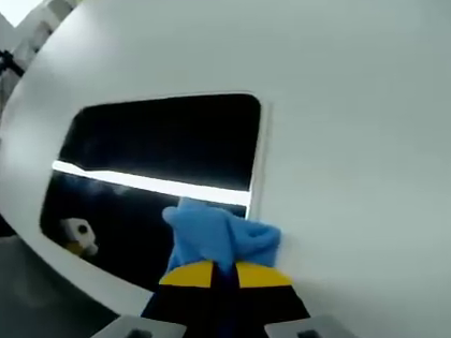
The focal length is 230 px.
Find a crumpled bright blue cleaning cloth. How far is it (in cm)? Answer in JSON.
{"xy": [217, 236], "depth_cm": 11.0}
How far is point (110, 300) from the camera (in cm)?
14.3
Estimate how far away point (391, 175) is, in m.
0.118
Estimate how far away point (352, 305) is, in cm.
9.6
